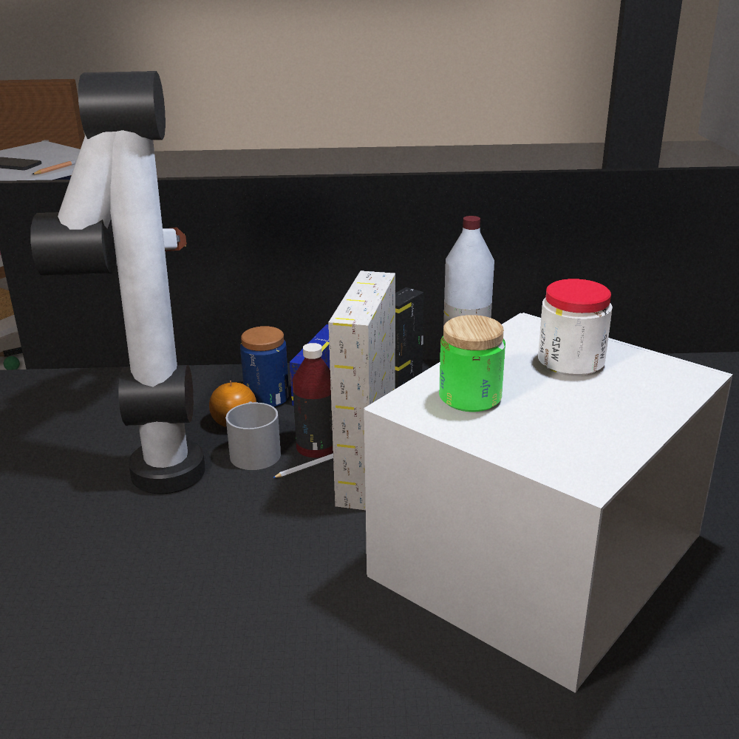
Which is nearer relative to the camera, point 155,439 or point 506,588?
point 506,588

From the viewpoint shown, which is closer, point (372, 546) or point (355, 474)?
point (372, 546)

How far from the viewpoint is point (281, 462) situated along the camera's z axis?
1424 millimetres

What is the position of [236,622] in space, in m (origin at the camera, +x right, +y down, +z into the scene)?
(-0.169, 0.320, 1.106)

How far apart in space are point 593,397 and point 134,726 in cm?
65.5

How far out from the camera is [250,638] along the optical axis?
1.08 m

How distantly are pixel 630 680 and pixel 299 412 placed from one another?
0.64 meters

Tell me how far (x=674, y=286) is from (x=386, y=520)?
4.011 ft

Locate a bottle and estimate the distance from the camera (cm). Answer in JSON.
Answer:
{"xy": [312, 404], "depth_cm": 138.9}

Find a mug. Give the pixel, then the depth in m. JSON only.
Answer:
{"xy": [253, 441], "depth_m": 1.382}

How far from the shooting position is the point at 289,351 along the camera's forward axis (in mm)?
2088

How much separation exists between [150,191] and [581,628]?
78.9cm

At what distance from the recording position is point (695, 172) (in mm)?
1915

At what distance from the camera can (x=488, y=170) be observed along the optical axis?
529.3 cm

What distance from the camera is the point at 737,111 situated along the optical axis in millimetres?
5532

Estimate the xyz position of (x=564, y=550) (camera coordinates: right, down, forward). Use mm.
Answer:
(208, 194, 932)

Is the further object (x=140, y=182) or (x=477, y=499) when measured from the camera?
(x=140, y=182)

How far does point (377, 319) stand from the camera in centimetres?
122.2

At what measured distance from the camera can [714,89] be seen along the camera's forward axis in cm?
579.4
